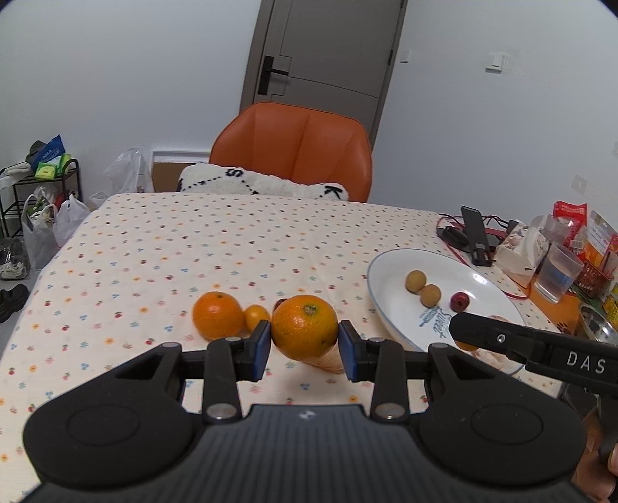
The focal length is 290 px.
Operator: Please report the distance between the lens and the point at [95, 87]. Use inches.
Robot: 42.8
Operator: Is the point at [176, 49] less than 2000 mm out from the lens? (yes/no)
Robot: yes
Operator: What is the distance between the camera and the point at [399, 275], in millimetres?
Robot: 338
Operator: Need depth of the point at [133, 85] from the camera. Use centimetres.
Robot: 117.8
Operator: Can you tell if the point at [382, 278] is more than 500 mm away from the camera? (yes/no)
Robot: no
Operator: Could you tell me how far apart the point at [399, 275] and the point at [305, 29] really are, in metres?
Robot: 1.627
